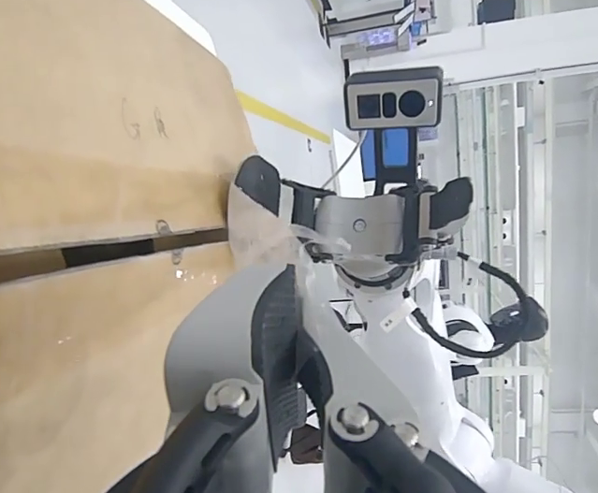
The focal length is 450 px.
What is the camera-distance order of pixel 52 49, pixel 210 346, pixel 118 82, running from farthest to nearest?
pixel 118 82, pixel 52 49, pixel 210 346

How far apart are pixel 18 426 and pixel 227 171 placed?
200 mm

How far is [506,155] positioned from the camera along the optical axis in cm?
607.6

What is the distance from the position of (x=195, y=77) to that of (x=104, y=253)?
0.142m

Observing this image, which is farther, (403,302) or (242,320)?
(403,302)

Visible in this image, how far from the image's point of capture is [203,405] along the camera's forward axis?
8.8cm

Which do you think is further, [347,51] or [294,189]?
[347,51]

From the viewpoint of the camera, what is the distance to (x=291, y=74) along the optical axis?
3.920 metres

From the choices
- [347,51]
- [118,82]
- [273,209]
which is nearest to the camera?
[118,82]

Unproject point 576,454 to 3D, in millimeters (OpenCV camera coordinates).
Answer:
(3831, 2847, 5775)

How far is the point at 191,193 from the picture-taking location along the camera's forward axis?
0.230 m

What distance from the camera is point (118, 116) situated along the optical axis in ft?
0.601

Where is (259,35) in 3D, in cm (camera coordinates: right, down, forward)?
(-26.8, -142.9, 318.8)

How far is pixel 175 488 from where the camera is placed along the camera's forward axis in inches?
2.76

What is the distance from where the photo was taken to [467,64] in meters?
5.356

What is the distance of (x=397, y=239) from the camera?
278mm

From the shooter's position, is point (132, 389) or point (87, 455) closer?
point (87, 455)

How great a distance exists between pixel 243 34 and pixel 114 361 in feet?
9.943

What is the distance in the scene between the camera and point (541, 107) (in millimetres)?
5951

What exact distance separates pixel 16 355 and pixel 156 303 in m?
0.069

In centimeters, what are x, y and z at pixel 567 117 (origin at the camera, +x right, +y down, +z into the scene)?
(336.0, -161.3, 575.4)

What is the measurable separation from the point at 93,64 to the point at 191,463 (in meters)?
0.160

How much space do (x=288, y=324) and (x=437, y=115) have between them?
235mm
